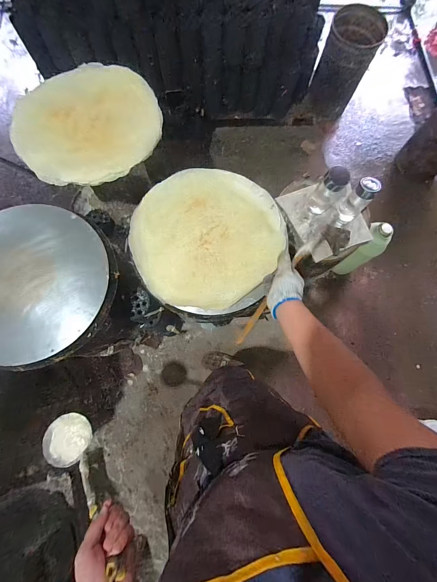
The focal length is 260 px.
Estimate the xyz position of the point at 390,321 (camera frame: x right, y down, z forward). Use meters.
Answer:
(1.002, 0.179, 1.530)

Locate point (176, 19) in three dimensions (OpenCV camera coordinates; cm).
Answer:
(-20.4, -132.0, 127.9)

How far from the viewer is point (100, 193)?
0.90 metres

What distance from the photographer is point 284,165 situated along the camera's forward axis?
1.85 m

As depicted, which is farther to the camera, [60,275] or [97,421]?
[97,421]

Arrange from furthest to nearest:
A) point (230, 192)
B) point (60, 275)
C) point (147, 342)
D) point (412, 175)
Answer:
point (412, 175) > point (147, 342) > point (230, 192) > point (60, 275)

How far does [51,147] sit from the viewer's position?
0.70 meters

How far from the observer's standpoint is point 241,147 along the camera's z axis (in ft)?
5.87

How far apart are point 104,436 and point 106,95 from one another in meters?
1.38

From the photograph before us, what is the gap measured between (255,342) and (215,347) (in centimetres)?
21.4

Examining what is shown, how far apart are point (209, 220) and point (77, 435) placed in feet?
1.85

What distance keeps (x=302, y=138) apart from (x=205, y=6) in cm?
89.7

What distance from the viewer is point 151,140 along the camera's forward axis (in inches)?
28.51

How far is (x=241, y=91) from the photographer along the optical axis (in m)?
1.53

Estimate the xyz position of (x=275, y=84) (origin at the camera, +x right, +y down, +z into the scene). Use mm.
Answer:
(332, -1195, 1523)

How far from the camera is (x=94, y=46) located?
4.464ft

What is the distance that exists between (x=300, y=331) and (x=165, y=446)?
3.703 feet

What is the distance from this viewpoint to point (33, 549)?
28.68 inches

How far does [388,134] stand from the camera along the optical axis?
5.969 feet

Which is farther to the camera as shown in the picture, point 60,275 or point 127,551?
point 60,275

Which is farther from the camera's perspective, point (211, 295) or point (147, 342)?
point (147, 342)

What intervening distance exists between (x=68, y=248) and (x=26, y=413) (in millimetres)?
524

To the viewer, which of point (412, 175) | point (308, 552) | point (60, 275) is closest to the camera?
point (308, 552)
